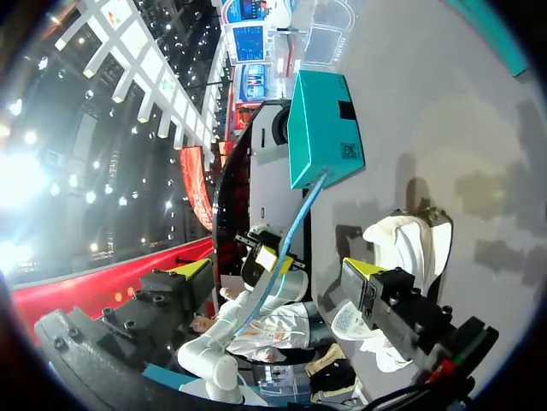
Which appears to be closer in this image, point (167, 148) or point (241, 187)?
point (241, 187)

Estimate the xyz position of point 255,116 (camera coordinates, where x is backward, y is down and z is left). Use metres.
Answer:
(-2.820, -1.346, 0.364)

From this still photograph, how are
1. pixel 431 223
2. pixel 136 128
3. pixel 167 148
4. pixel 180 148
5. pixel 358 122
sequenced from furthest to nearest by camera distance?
pixel 180 148
pixel 167 148
pixel 136 128
pixel 358 122
pixel 431 223

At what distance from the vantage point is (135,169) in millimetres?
4381

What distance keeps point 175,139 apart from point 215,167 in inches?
79.30

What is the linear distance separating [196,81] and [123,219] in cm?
600.1

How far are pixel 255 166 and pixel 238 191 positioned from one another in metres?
0.47

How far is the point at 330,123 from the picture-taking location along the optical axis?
40.6 cm

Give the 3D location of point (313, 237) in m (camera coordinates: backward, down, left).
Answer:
(-0.967, 0.220, -0.195)

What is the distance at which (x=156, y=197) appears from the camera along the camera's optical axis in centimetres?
533.5

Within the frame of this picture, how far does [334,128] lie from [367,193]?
179 mm

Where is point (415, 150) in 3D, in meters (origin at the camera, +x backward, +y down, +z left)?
(-0.222, -0.076, -0.222)

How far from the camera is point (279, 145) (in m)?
2.76

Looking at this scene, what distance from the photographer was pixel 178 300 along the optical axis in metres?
0.07

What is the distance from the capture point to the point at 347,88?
426 millimetres

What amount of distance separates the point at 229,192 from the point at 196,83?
6.31 m

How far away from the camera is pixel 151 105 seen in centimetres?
433.9

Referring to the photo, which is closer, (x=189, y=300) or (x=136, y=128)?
(x=189, y=300)

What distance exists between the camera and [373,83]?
0.30m

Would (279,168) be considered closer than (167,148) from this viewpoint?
Yes

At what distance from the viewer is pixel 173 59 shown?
4421 millimetres

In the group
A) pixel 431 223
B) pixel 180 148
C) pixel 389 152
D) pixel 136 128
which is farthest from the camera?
pixel 180 148

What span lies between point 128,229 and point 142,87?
4510mm
